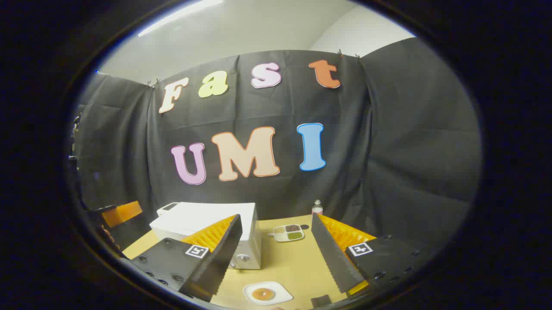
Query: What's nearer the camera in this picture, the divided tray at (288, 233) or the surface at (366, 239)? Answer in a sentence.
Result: The surface at (366, 239) is nearer.
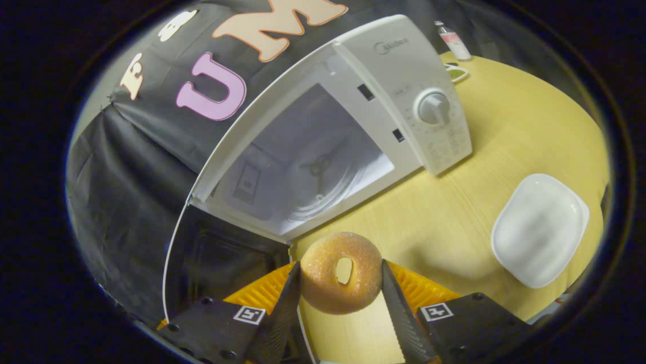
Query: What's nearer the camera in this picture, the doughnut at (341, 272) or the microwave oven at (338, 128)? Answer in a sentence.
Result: The doughnut is nearer.
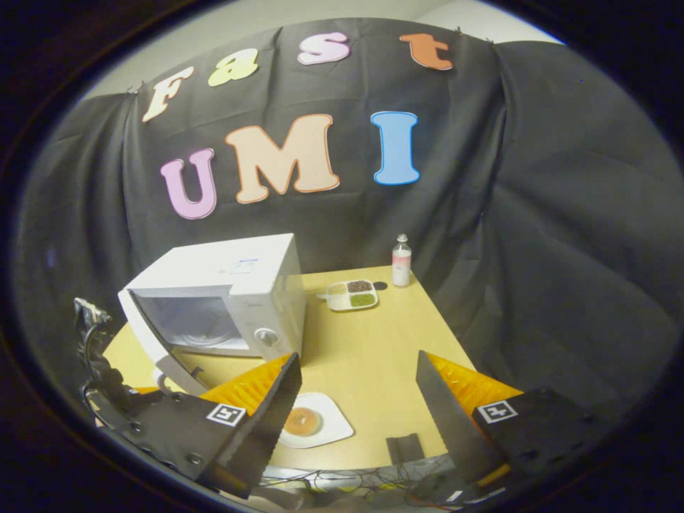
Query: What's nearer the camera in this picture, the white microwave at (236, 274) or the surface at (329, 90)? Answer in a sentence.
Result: The white microwave at (236, 274) is nearer.
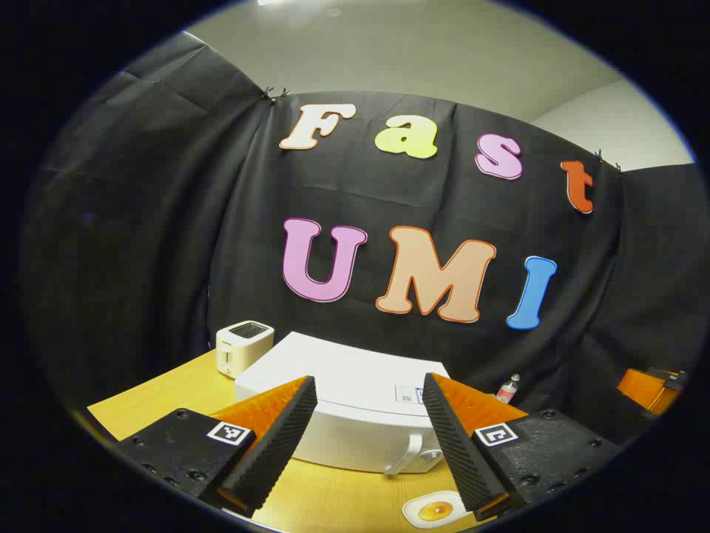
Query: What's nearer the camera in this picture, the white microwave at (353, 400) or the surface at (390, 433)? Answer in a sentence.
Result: The surface at (390, 433) is nearer.
